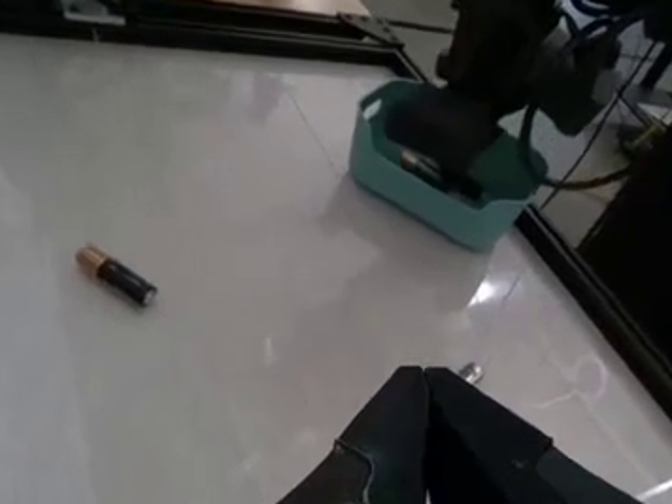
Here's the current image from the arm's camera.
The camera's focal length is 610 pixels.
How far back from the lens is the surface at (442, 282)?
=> 449 mm from the camera.
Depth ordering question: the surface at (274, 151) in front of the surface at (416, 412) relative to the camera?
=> No.
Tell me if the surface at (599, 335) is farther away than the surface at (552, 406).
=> Yes.
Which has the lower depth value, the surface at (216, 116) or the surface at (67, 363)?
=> It looks like the surface at (67, 363) is nearer.
